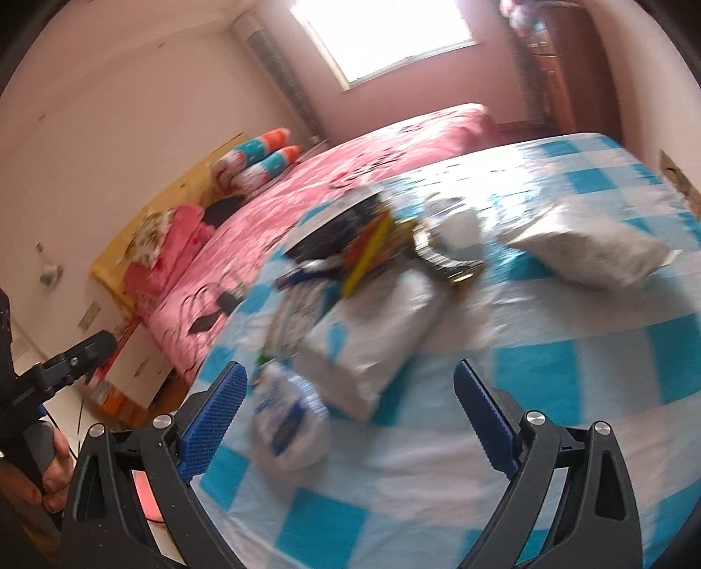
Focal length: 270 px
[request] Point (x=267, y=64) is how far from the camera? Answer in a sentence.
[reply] Seen from the camera, point (x=267, y=64) lies at a depth of 209.5 centimetres.
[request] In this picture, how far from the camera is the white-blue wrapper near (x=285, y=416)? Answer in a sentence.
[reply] The camera sees the white-blue wrapper near (x=285, y=416) at a depth of 17.2 centimetres.
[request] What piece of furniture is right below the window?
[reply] The bed
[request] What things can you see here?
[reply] I can see packets and wrappers, a checkered table cover, a bed, striped rolls, a window, a brown wooden cabinet, a hand and a gripper.
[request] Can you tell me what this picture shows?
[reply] A gripper with two dark jaws reaches toward a pile of wrappers and packets on a checkered table cover in a bedroom.
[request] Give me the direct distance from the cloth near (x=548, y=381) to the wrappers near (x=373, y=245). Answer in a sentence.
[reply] The straight-line distance between the cloth near (x=548, y=381) and the wrappers near (x=373, y=245) is 17.1 centimetres.
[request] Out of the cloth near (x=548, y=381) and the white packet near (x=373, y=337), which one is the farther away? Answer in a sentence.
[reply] Of the two, the cloth near (x=548, y=381) and the white packet near (x=373, y=337), the farther is the white packet.
